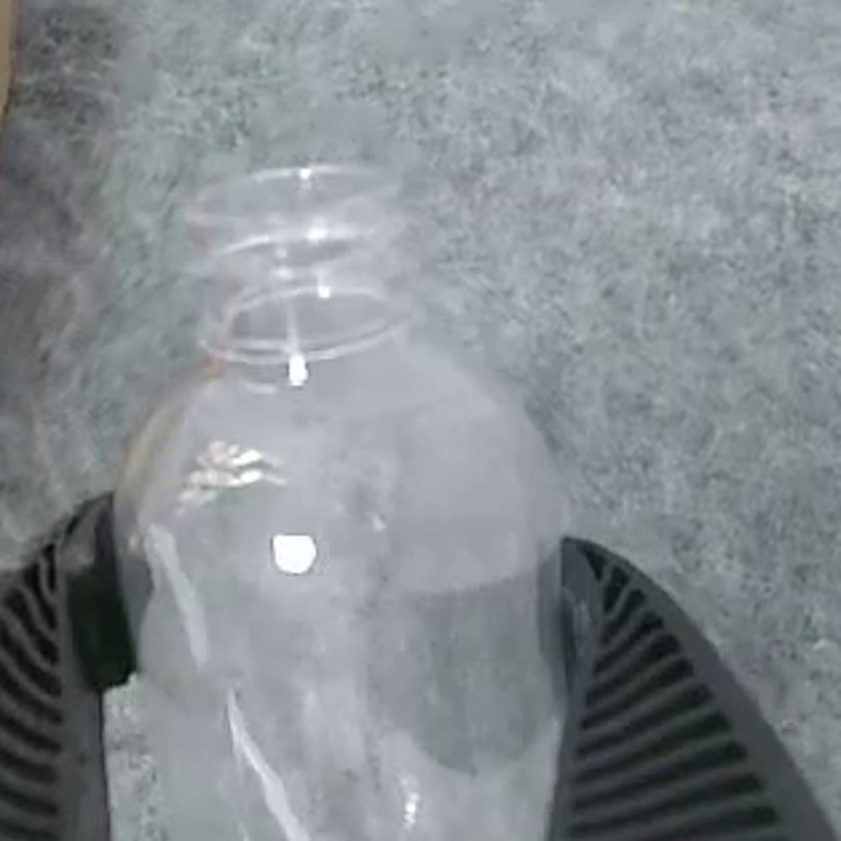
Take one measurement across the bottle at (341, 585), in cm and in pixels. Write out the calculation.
True size ~ 4.5 cm
Edge pixels: (127, 585), (558, 585)
Apparent size = 558 - 127 = 431 px
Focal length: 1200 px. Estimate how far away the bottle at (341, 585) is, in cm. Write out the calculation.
Distance = focal length * true size / apparent size = 1200 * 4.5 / 431 = 12.5 cm
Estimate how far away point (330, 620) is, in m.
0.127
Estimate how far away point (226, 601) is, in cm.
12.6
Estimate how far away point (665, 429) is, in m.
0.250
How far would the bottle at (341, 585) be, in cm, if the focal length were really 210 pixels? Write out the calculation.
Distance = focal length * true size / apparent size = 210 * 4.5 / 431 = 2.2 cm
